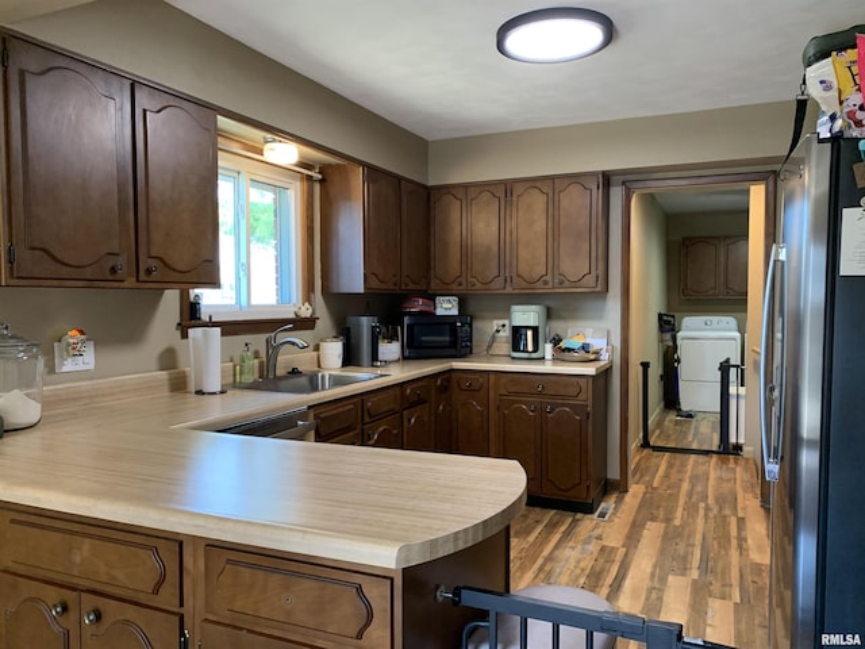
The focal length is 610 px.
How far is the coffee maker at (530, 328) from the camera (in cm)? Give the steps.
Edge pixels: (528, 304), (528, 359)
Real size: about 37.0 cm
Apparent size = 359 - 304 = 55 px
Depth = focal length * real size / apparent size = 610 * 37.0 / 55 = 410.4 cm
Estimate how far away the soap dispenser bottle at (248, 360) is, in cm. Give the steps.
Edge pixels: (247, 342), (246, 382)
Real size: about 20.1 cm
Apparent size = sqrt((247 - 246)^2 + (382 - 342)^2) = 40 px
Depth = focal length * real size / apparent size = 610 * 20.1 / 40 = 306.5 cm
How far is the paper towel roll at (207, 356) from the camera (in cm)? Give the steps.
Edge pixels: (204, 327), (205, 394)
Real size: about 28.7 cm
Apparent size = sqrt((205 - 204)^2 + (394 - 327)^2) = 67 px
Depth = focal length * real size / apparent size = 610 * 28.7 / 67 = 261.3 cm
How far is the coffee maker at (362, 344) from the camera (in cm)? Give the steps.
Edge pixels: (362, 315), (362, 367)
Real size: about 31.8 cm
Apparent size = 367 - 315 = 52 px
Depth = focal length * real size / apparent size = 610 * 31.8 / 52 = 373.0 cm
